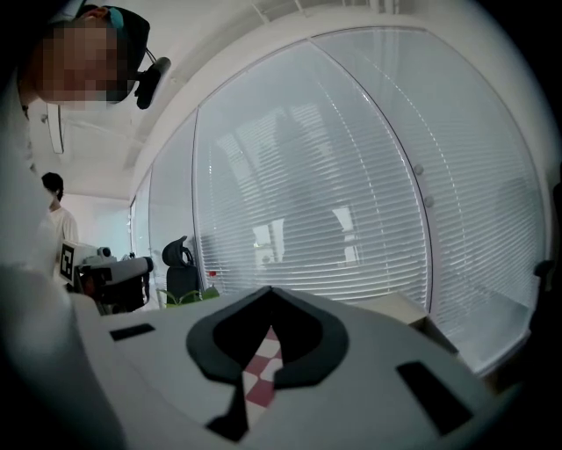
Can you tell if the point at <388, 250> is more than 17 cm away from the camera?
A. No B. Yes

B

